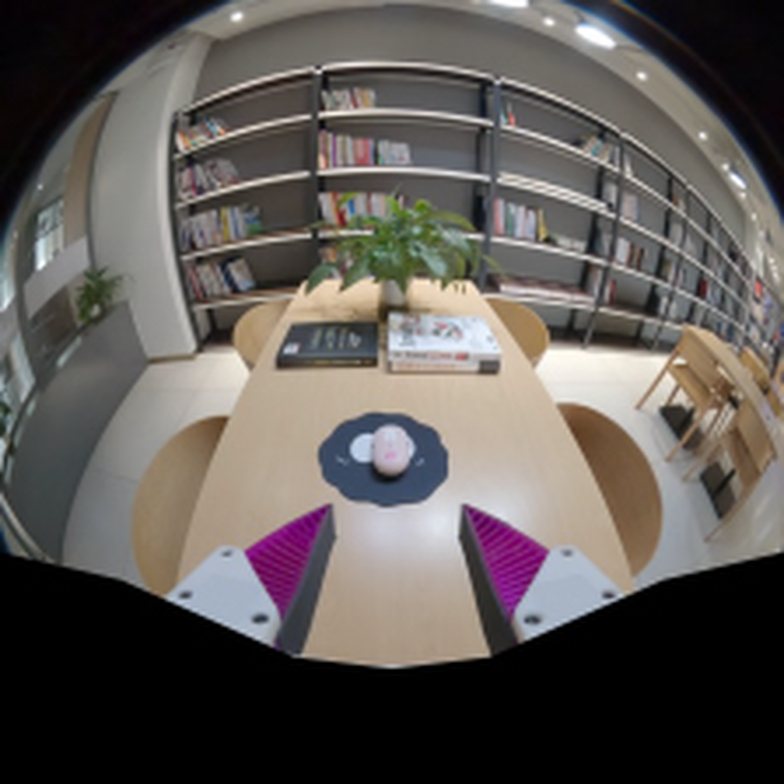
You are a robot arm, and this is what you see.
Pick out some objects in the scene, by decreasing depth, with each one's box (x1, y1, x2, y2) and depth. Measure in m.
1. white book: [228, 259, 256, 290]; 1.975 m
2. white book: [354, 192, 371, 217]; 1.742 m
3. wooden chair: [231, 301, 290, 371]; 1.017 m
4. wooden chair: [486, 298, 550, 368]; 1.016 m
5. green potted plant: [304, 196, 500, 308]; 0.745 m
6. black book: [276, 322, 378, 368]; 0.733 m
7. white book: [388, 312, 500, 360]; 0.727 m
8. wooden chair: [560, 402, 662, 574]; 0.565 m
9. wooden chair: [133, 416, 228, 595]; 0.491 m
10. pink round object: [371, 424, 410, 476]; 0.485 m
11. wooden table: [178, 280, 634, 665]; 0.337 m

